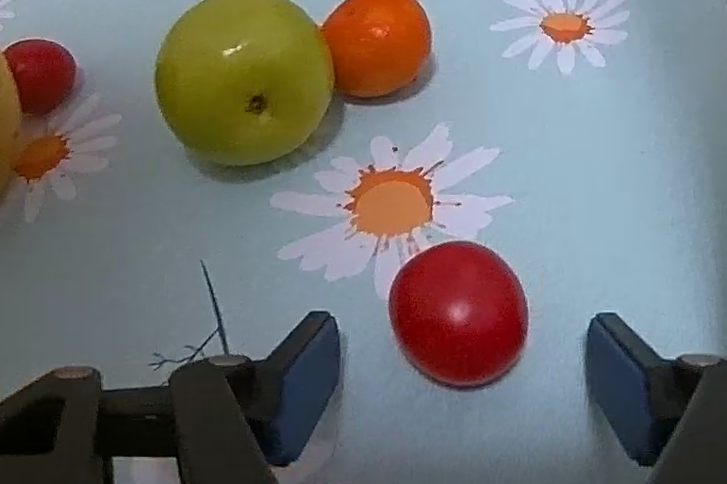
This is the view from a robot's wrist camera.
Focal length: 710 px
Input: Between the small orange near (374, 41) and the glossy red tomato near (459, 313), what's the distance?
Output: Roughly 10.3 centimetres in a straight line.
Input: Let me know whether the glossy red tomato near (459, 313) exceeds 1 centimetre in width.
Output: Yes
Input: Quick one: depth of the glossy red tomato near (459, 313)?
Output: Maybe 15.2 centimetres.
